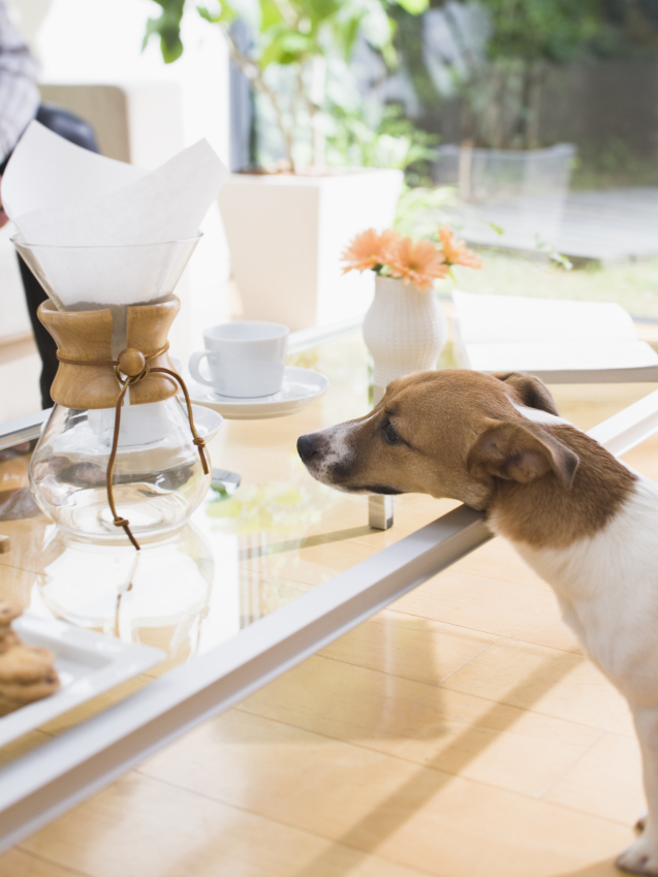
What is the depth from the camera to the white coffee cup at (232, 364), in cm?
135.0
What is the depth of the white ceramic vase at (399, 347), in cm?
146.2
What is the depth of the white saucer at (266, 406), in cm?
134.3
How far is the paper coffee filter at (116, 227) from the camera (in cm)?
90.5
